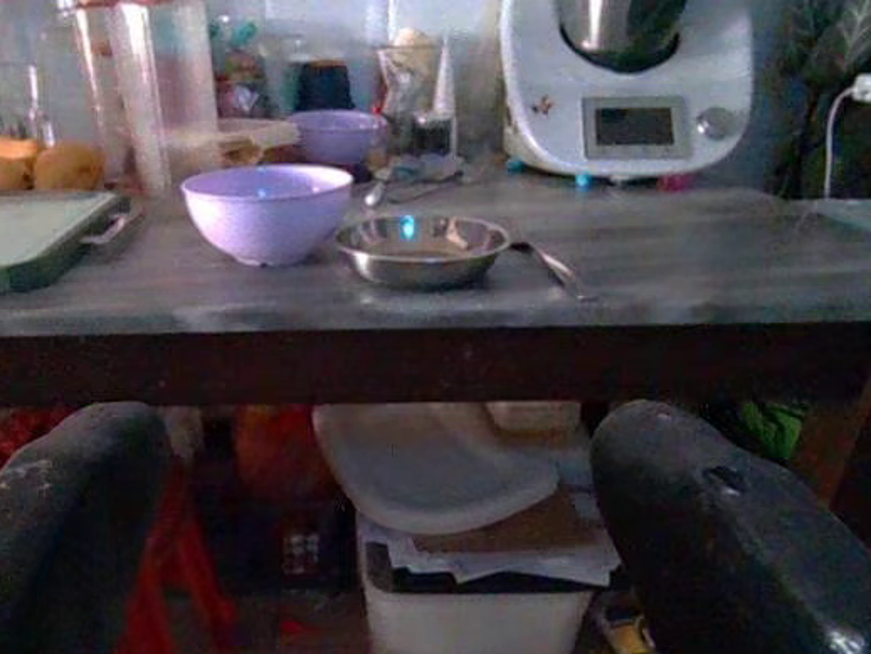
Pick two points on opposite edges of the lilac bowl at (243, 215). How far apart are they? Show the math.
Actual span ≈ 12.1 cm
Opposite edges: (189, 215), (345, 215)
Span in pixels = 345 − 189 = 156 px
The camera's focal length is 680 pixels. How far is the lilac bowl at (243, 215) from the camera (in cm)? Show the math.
Depth = focal length × actual span / span in pixels = 680 × 12.1 / 156 = 52.7 cm
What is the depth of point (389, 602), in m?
0.901
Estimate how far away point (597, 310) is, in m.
0.461
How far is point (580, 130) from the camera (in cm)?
78.4
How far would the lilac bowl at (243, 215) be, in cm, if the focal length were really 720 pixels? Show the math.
Depth = focal length × actual span / span in pixels = 720 × 12.1 / 156 = 55.8 cm
